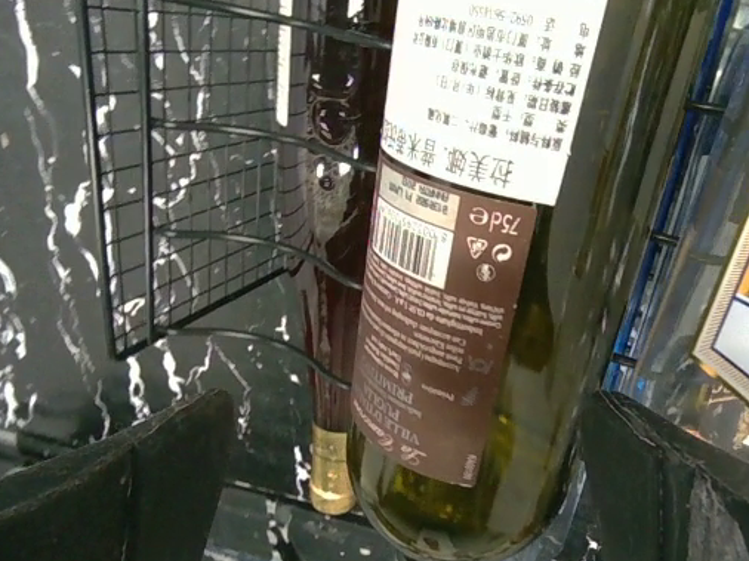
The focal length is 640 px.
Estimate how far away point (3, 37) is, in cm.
37.6
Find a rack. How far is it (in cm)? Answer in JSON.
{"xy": [181, 25], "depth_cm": 33.9}
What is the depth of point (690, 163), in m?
0.162
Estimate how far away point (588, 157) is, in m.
0.138
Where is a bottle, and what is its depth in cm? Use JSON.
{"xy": [548, 55], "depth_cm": 12.7}
